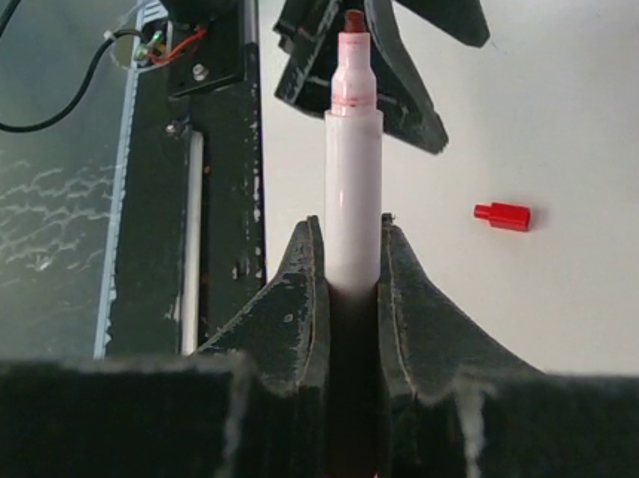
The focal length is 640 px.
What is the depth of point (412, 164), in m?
0.45
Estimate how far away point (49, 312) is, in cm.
47.6
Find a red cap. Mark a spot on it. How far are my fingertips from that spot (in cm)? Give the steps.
Where the fingertips would meet: at (356, 237), depth ~ 14.9 cm
Red cap: at (504, 215), depth ~ 39.8 cm
Ahead = object depth - fingertip depth = 39.8 - 14.9 = 24.9 cm
Right of the fingertips ~ 8.9 cm
Down from the fingertips ~ 1.5 cm
Distance = sqrt(ahead**2 + right**2 + down**2) = sqrt(24.9**2 + 8.9**2 + 1.5**2) = 26.5 cm
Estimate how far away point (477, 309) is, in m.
0.38
